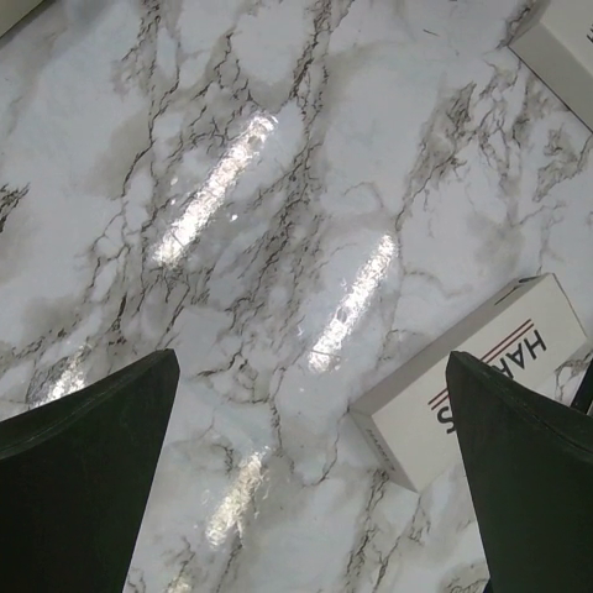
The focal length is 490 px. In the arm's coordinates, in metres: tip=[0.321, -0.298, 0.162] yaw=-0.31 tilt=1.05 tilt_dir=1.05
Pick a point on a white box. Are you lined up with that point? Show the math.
White box: at (568, 42)
Where the gripper would land if lowered vertically: (234, 366)
Error right in the picture ≈ 0.231 m
Error up in the picture ≈ 0.237 m
Picture right, in the arm's axes = (cos(yaw), sin(yaw)) = (cos(-0.31), sin(-0.31)) = (0.952, -0.305)
Picture up, in the arm's axes = (-sin(yaw), cos(yaw)) = (0.305, 0.952)
Move = error right × picture right + error up × picture up = 0.231 × (0.952, -0.305) + 0.237 × (0.305, 0.952) = (0.292, 0.155) m
New position = tip + move = (0.321, -0.298) + (0.292, 0.155) = (0.613, -0.143) m
Distance to move = √(0.292² + 0.155²) = 0.331 m
Lined up (within 0.02 m)? 0.331 ≥ 0.02, so no
